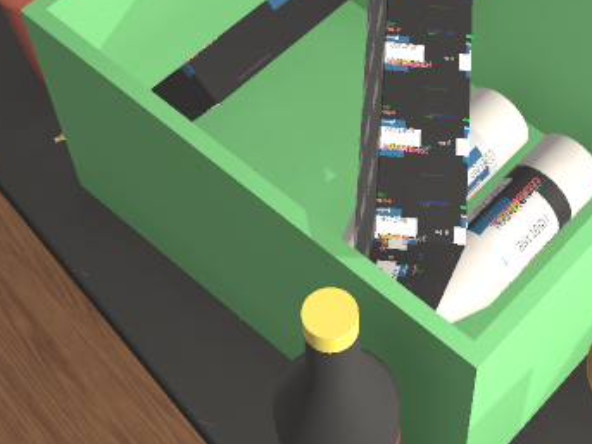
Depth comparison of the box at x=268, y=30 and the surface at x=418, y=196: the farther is the box at x=268, y=30.
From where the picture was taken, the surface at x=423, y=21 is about 860 millimeters away.
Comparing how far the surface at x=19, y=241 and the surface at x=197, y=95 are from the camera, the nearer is the surface at x=197, y=95.
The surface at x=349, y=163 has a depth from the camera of 1120 millimeters.
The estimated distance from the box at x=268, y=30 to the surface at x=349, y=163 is 167 millimeters.
